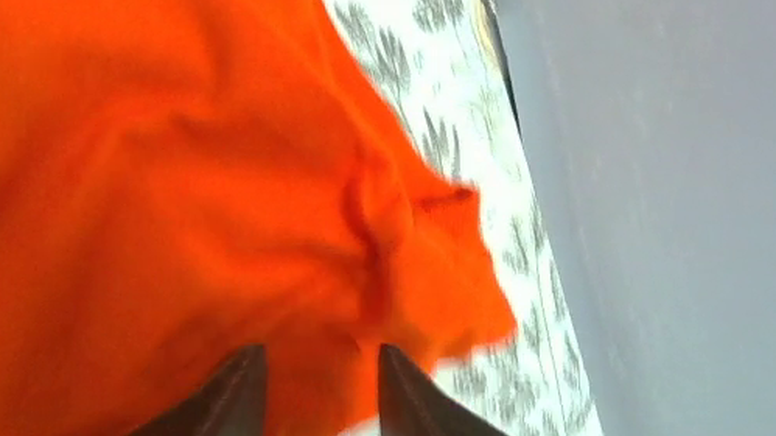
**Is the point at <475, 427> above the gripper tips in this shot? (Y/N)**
N

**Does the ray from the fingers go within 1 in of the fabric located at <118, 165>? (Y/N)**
N

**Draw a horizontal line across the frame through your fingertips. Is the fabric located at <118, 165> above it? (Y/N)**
Y

